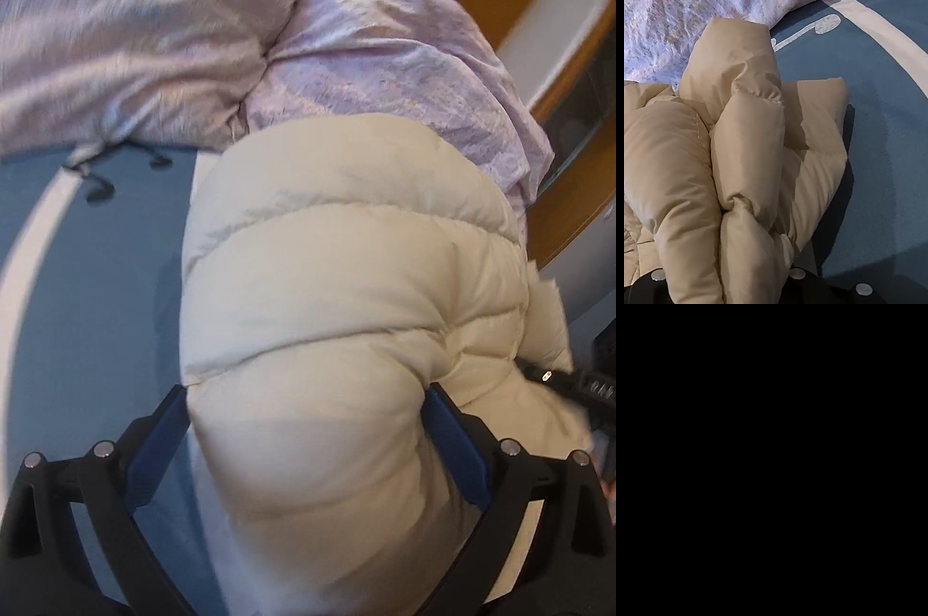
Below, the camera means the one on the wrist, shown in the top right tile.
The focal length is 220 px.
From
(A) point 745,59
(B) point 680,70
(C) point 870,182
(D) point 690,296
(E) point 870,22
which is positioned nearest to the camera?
(D) point 690,296

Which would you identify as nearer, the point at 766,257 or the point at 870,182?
the point at 766,257

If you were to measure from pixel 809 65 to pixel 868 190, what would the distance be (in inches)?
4.80

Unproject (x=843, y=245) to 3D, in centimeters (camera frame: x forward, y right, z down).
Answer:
(11.0, 3.8, 4.8)

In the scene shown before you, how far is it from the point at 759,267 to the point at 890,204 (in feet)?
0.262

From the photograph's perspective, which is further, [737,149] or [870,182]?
[870,182]

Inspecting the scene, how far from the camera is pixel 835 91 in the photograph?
0.123 meters

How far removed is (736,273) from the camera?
0.197 ft

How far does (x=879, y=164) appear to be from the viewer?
0.118 meters

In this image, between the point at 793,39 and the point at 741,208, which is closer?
the point at 741,208

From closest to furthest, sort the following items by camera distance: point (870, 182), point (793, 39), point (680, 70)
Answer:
point (870, 182) < point (793, 39) < point (680, 70)

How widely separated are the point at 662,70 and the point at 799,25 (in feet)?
0.648

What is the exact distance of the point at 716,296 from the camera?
58 millimetres

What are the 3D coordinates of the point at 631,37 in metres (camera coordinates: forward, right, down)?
(0.235, -0.187, -0.168)

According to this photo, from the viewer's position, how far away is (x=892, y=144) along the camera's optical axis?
0.392 ft

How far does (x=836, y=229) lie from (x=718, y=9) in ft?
0.853

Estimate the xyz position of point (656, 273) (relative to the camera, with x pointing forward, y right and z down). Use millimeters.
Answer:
(68, -45, 47)

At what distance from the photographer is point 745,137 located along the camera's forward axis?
0.076m

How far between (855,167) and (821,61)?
10.3 centimetres

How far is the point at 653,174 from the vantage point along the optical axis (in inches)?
2.84

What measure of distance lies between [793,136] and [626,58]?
309 millimetres

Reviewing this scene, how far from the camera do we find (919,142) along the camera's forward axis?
111mm

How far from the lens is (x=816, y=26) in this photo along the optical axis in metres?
0.210
